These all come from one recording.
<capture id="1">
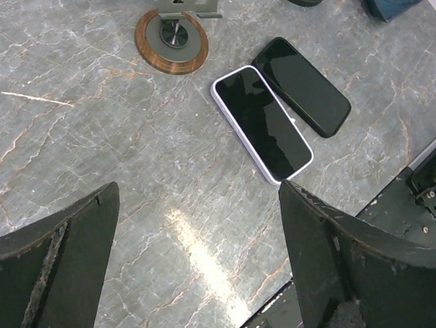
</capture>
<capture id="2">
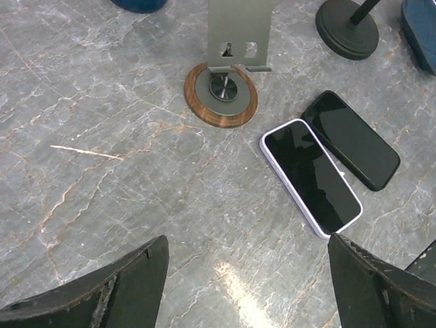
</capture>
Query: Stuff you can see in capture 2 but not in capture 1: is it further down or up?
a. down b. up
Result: b
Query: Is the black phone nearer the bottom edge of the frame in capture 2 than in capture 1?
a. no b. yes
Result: b
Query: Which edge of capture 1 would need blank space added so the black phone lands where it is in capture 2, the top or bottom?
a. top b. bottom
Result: a
